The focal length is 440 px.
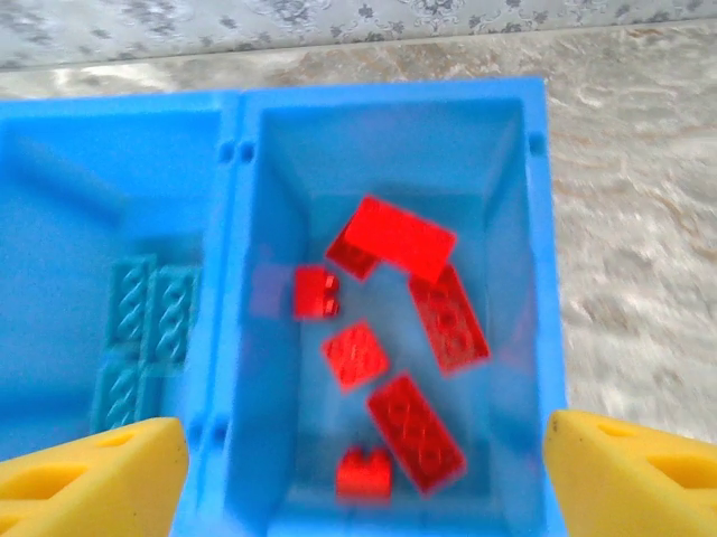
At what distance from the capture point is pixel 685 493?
59 millimetres

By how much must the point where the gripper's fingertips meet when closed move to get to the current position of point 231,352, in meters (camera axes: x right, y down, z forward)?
(-0.059, 0.002, 0.103)

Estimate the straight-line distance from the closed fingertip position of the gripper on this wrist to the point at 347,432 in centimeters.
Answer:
20.7

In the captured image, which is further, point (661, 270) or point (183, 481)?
point (661, 270)

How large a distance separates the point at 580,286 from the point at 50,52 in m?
0.491

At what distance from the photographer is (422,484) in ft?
0.833

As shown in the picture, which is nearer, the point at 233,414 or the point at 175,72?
the point at 233,414

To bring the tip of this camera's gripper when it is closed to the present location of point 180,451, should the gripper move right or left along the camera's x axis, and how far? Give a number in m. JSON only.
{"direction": "left", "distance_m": 0.039}

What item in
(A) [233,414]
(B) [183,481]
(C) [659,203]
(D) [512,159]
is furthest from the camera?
(C) [659,203]

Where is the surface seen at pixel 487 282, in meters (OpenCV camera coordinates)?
(0.086, 0.009, 0.295)

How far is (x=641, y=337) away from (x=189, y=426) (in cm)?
27.5

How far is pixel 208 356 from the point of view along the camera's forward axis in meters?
0.197

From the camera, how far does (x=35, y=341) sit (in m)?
0.263

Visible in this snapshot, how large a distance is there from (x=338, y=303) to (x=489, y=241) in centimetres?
11.1

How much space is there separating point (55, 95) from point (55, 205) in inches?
6.83

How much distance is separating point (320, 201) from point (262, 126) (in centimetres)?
10.4

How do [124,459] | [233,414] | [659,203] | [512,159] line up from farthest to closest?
[659,203], [512,159], [233,414], [124,459]

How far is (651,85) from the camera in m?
0.324

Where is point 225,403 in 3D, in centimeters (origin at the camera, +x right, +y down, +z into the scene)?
(-5.9, 5.9, 19.1)

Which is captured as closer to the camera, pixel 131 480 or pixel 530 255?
pixel 131 480

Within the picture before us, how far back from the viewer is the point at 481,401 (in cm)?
28.1

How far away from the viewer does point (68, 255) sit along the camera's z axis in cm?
29.0

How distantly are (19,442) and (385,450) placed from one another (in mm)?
216

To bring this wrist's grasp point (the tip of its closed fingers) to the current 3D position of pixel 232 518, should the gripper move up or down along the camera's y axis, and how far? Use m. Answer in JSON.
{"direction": "down", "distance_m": 0.074}

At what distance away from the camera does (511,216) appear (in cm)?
23.4

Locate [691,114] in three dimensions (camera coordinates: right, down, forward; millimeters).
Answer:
(241, -112, 315)

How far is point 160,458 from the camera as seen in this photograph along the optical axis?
83 mm
